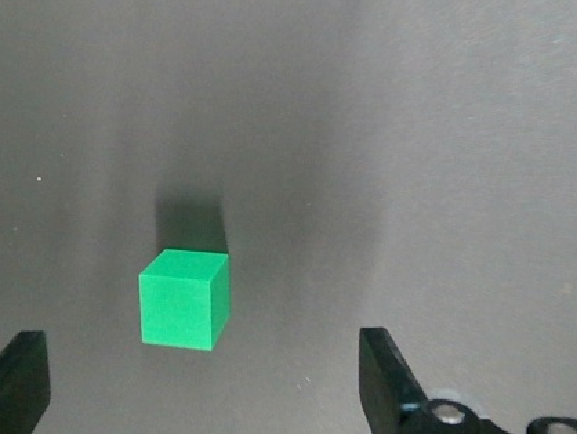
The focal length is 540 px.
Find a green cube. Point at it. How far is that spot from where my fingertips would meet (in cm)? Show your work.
Where the fingertips would meet: at (205, 364), depth: about 16.4 cm
Green cube: at (184, 286), depth: about 24.5 cm
Ahead = object depth - fingertip depth = 24.5 - 16.4 = 8.1 cm
Right of the fingertips: about -1.5 cm
Down from the fingertips: about -0.5 cm
Distance = sqrt(ahead^2 + right^2 + down^2) = sqrt(8.1^2 + (-1.5)^2 + (-0.5)^2) = 8.3 cm
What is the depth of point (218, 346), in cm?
28.5
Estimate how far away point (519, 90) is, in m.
0.23
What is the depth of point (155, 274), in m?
0.25
